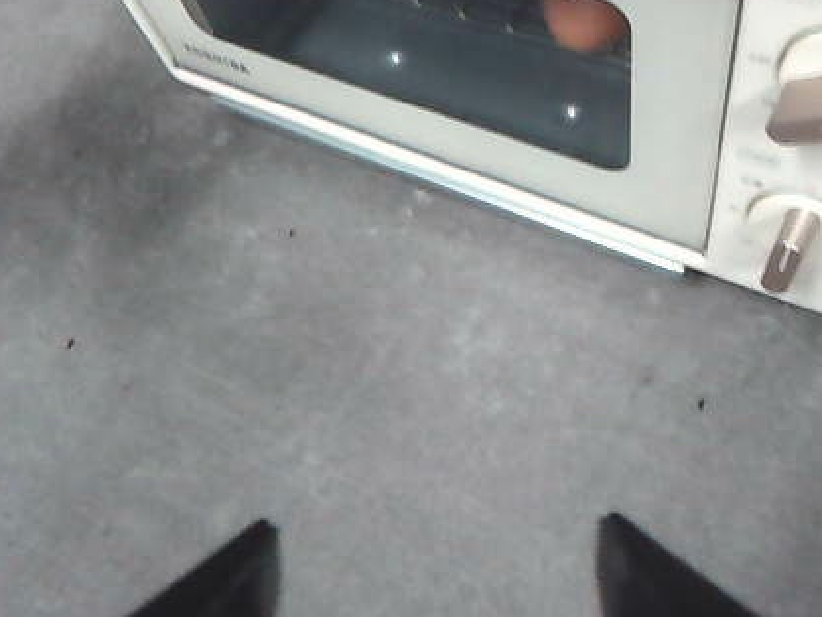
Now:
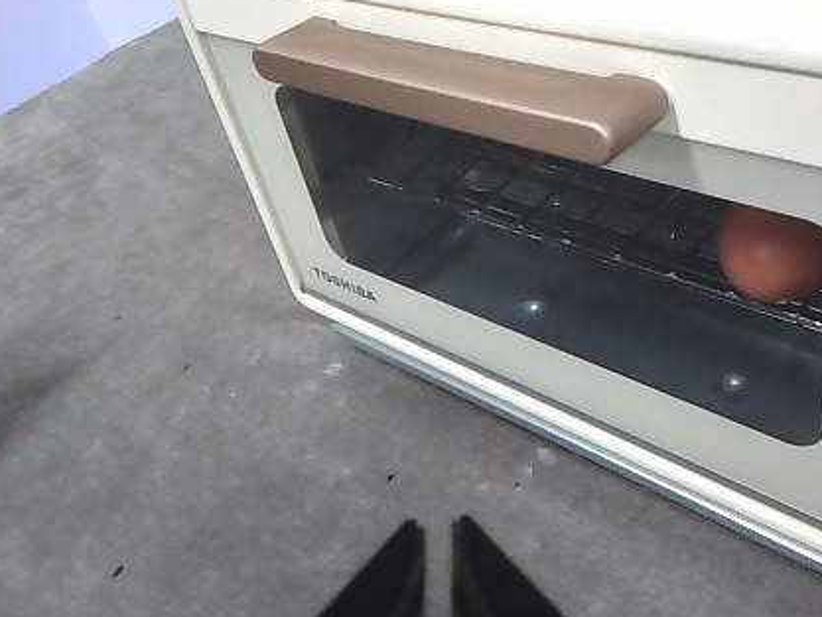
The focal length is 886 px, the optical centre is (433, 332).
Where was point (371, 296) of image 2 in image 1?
[244, 69]
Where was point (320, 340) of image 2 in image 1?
[201, 112]
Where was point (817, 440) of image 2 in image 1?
[626, 165]
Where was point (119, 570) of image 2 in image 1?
[71, 343]
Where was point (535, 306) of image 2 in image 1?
[396, 58]
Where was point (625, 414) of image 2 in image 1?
[481, 157]
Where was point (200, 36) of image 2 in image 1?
out of view
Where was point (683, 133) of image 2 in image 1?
out of view
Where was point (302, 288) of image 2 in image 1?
[176, 64]
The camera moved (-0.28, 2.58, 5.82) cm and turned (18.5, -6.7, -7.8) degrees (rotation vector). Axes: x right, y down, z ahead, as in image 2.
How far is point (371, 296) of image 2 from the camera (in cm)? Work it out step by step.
Match in image 1: (244, 69)
Lens distortion: small
With the camera's turn undone = (244, 69) rotated by (-18.5, 6.7, 7.8) degrees = (373, 349)
Disparity in y = 349 − 296 = 53 px
Pixels from centre = 349 − 332 = 17 px
Depth = (focal length × move down − pixels from centre × move ahead) / disparity = (886 × 2.58 − 17 × 5.82) / 53 = (2285.88 − 98.94) / 53 = 2186.94 / 53 = 41.3 cm
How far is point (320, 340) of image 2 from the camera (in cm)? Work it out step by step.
Match in image 1: (201, 112)
Lens distortion: small
With the camera's turn undone = (201, 112) rotated by (-18.5, 6.7, 7.8) degrees = (326, 383)
Disparity in y = 383 − 340 = 43 px
Pixels from centre = 383 − 332 = 51 px
Depth = (focal length × move down − pixels from centre × move ahead) / disparity = (886 × 2.58 − 51 × 5.82) / 43 = (2285.88 − 296.82) / 43 = 1989.06 / 43 = 46.3 cm
